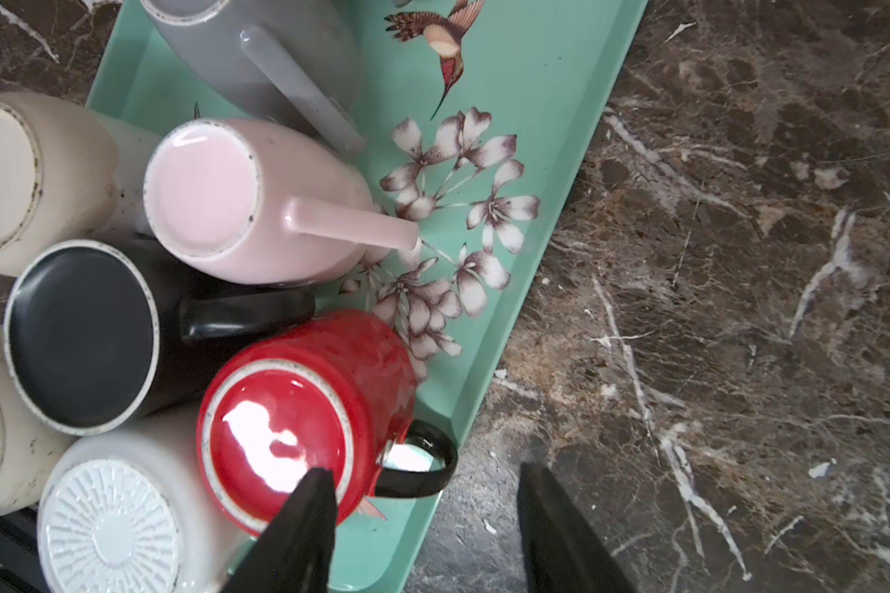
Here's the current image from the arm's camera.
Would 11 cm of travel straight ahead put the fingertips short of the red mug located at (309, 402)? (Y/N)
N
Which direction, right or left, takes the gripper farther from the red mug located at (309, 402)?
right
